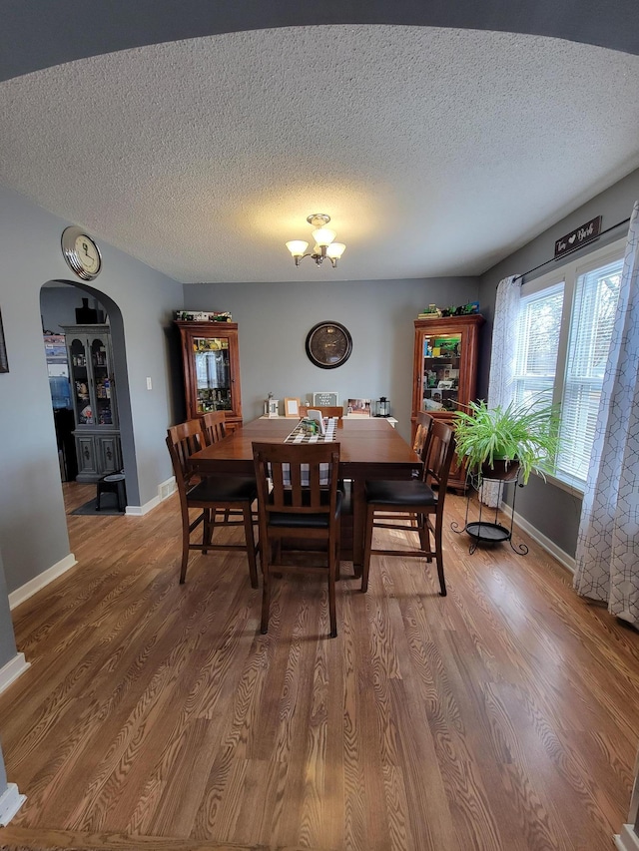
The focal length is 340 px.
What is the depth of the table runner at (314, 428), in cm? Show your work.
Edges: (285, 439), (335, 438)
Real span ≈ 35.9 cm
Apparent span = √((335 − 285)² + (439 − 438)²) = 50 px
Distance = focal length × real span / apparent span = 340 × 35.9 / 50 = 244.1 cm
